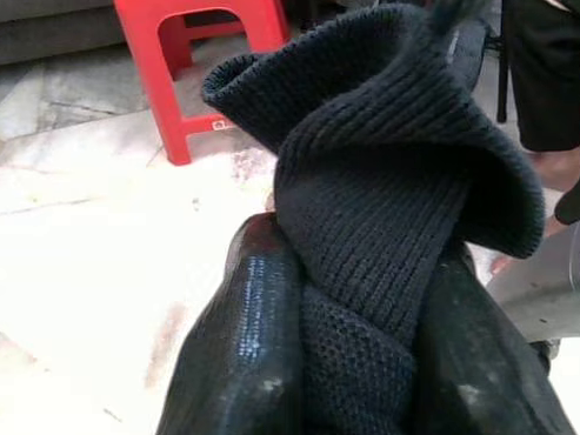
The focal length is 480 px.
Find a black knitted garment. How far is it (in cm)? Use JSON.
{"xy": [394, 166], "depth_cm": 6.9}
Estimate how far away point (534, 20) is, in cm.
69.9
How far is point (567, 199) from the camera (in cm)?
72.1
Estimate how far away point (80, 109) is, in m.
1.185
